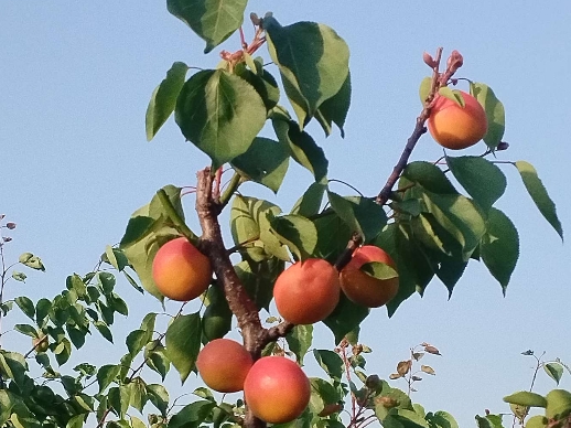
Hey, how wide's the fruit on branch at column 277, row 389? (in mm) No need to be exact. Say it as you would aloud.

Forty-five millimetres.

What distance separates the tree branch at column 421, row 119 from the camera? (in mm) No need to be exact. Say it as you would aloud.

One thousand nineteen millimetres.

